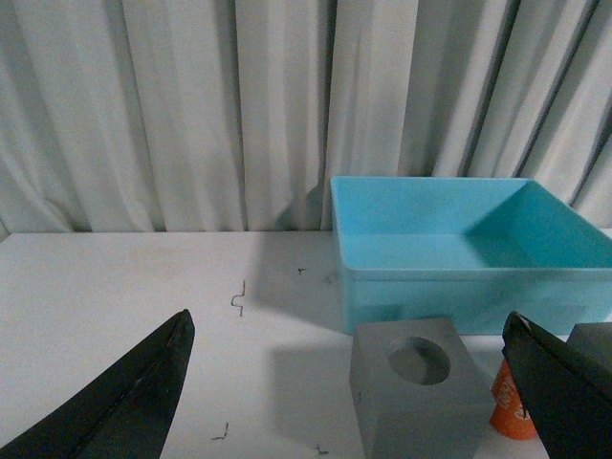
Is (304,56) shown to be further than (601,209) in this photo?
No

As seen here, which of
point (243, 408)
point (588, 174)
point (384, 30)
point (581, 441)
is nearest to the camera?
point (581, 441)

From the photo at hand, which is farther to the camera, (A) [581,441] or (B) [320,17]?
(B) [320,17]

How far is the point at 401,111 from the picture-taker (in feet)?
1.698

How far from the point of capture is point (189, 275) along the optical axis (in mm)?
536

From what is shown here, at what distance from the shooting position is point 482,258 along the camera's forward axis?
22.37 inches

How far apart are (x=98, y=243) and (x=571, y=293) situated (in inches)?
25.46

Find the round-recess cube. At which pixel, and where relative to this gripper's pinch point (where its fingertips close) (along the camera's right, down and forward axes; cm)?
(383, 422), offset (4.6, 11.1, 16.6)

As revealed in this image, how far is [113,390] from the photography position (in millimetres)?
70

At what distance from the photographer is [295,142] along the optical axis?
54.4 centimetres

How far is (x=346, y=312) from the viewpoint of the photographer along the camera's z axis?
41.9 centimetres

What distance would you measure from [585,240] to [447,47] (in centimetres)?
30.1

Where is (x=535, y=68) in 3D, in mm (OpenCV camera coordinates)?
(300, -217, 492)

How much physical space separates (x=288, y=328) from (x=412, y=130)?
33.5 centimetres

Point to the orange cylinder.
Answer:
(507, 422)

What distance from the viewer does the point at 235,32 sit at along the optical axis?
469mm

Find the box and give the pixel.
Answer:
(459,286)

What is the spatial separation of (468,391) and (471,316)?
161mm

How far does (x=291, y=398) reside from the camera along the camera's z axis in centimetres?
37.1

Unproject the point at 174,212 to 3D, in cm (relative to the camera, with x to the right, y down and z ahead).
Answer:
(-20.7, -3.5, 60.3)
